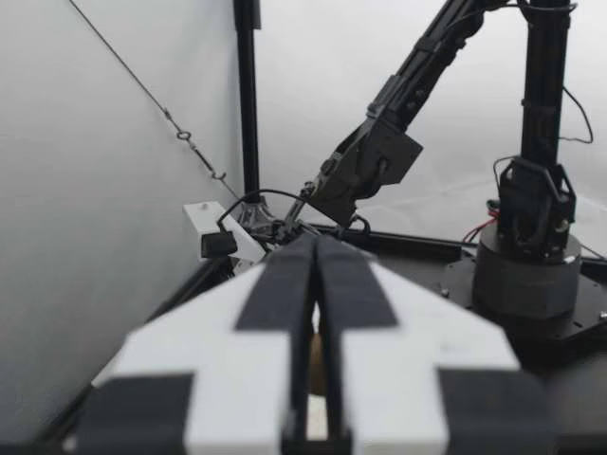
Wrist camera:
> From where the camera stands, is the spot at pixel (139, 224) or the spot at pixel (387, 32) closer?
spot at pixel (139, 224)
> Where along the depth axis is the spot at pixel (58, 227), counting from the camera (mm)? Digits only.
494
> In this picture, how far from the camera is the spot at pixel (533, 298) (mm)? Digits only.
562
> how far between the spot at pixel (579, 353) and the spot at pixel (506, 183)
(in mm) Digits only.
170
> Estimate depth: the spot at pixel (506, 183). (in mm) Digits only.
549
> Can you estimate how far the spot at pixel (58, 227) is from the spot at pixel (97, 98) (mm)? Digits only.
118
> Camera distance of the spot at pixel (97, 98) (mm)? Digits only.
522
